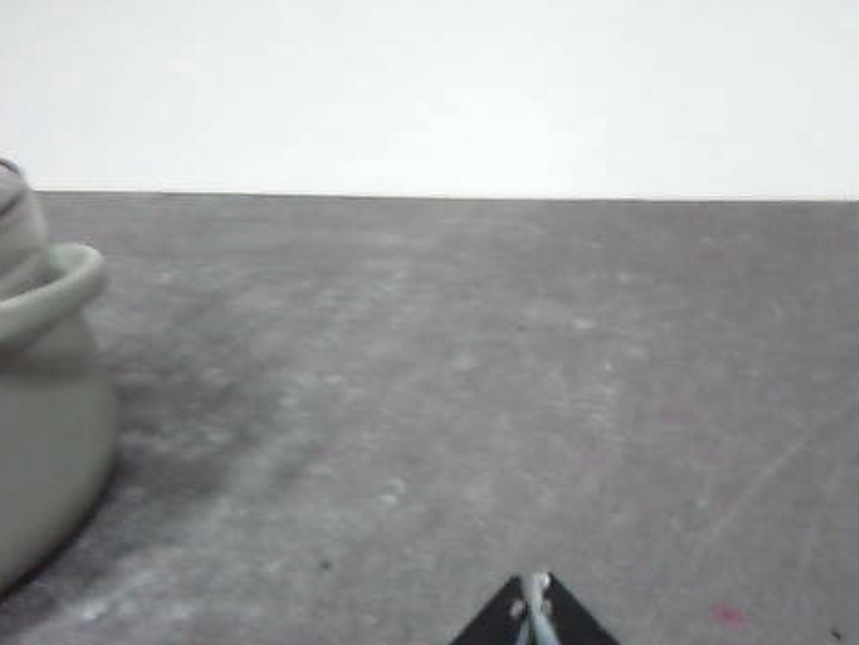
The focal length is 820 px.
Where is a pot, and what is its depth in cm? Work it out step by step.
Location: (24, 440)
Edges: (23, 180), (23, 572)
Size in the image = 572 − 180 = 392 px
Real size ≈ 15.2 cm
Depth = focal length × real size / size in the image = 820 × 15.2 / 392 = 31.8 cm
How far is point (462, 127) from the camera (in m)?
0.750
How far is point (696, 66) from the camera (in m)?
0.684
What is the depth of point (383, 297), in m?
0.576
